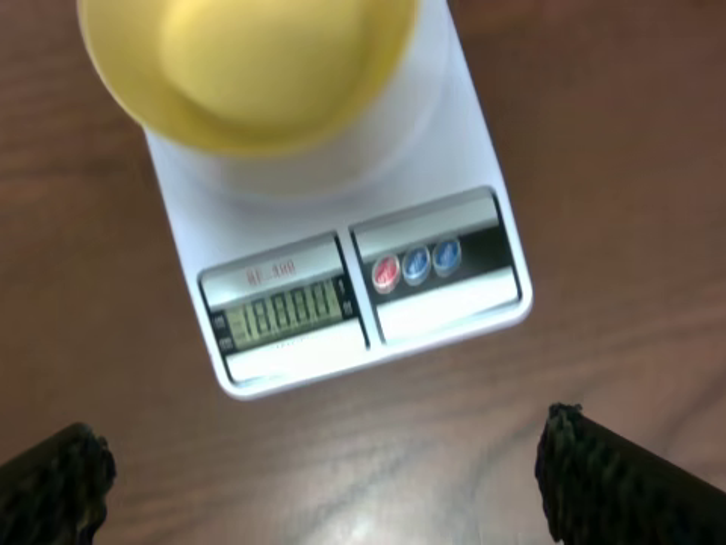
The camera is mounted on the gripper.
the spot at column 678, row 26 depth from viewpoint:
253 mm
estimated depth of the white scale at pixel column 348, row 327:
228 mm
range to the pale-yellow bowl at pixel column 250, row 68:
207 mm
